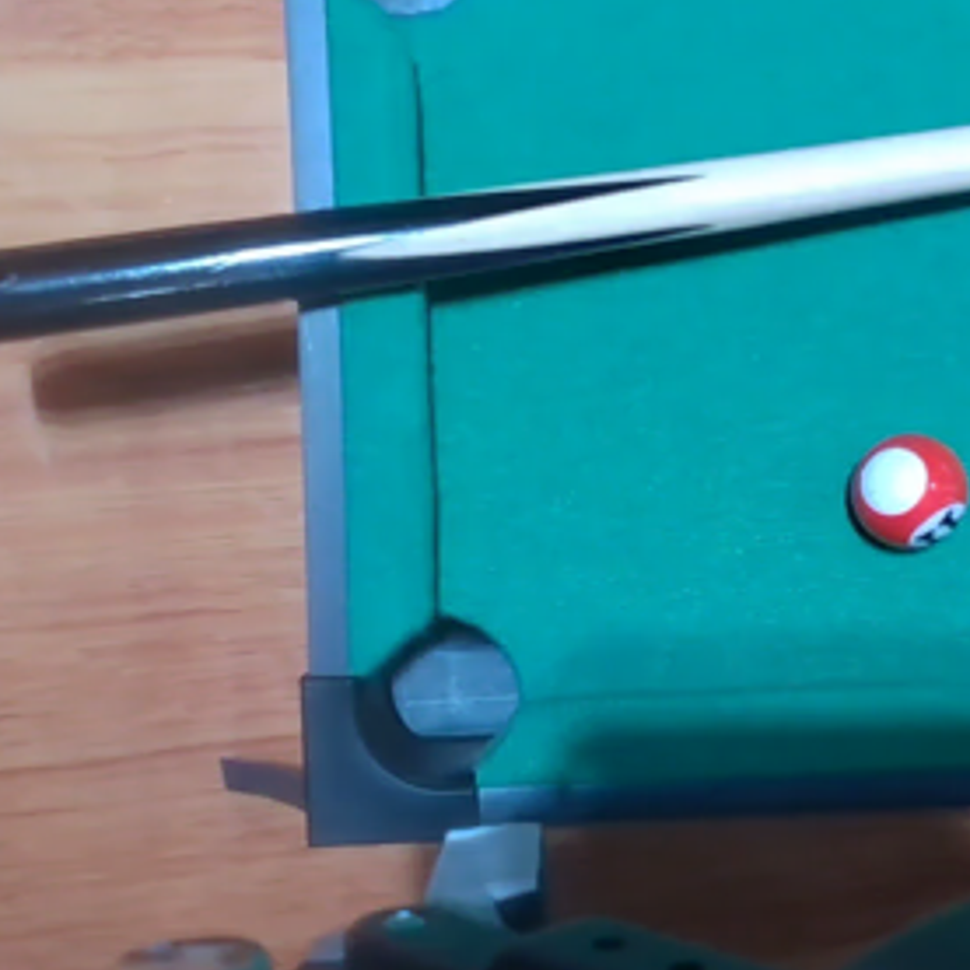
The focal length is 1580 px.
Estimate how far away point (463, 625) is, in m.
0.374
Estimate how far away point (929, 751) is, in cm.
35.7
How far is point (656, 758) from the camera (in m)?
0.358
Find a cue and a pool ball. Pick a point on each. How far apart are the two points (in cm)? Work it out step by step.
Cue: at (19, 292), depth ≈ 32.4 cm
Pool ball: at (905, 485), depth ≈ 34.9 cm
Difference across the image ≈ 19.1 cm
Depth difference = 34.9 - 32.4 = 2.5 cm
Straight-line distance = sqrt(difference across the image^2 + depth difference^2) = sqrt(19.1^2 + 2.5^2) = 19.3 cm
